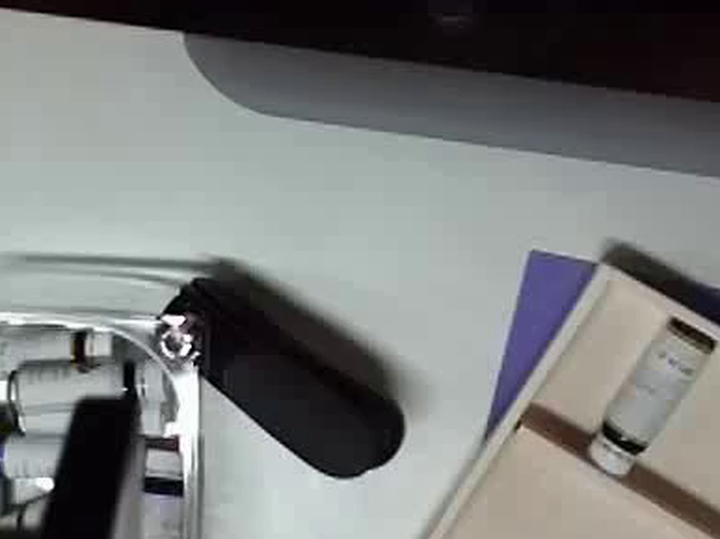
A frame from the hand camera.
What's the distance to the surface at (516, 170) from the camera position?
0.666 metres
From the surface at (309, 523), how far is the surface at (120, 153)?
0.212 metres
the camera and the surface at (120, 153) less than 0.3 metres apart?
no
distance from camera to the surface at (93, 251)?
0.691 metres
Is the surface at (291, 348) more than 1 metre from where the picture was taken?
no
What distance is the surface at (711, 251) from the camera at?
0.661 metres
Looking at this photo, what's the depth of the surface at (348, 101)?
0.672 metres
